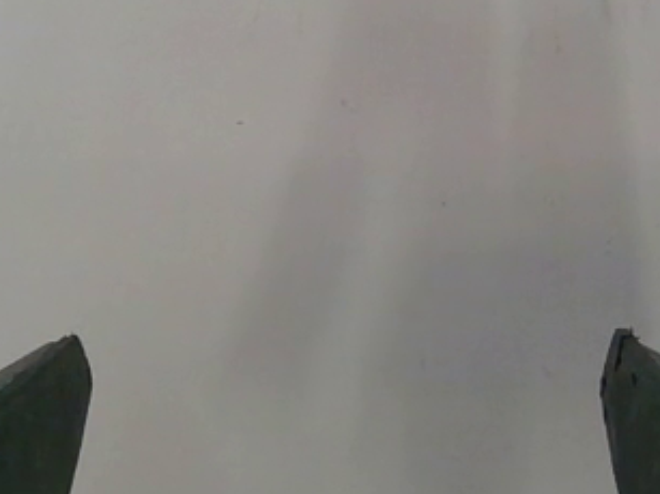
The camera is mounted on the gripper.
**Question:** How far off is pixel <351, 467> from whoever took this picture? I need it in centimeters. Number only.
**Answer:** 21.6

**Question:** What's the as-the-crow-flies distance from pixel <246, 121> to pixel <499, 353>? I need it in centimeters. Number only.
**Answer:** 10.0

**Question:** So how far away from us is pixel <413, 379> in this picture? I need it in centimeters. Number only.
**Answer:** 22.4

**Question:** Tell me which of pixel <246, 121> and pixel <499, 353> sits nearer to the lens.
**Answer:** pixel <499, 353>

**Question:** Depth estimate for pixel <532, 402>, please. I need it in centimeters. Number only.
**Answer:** 21.7

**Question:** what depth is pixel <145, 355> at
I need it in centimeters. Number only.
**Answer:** 23.7

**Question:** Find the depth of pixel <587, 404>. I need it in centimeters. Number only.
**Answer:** 21.5

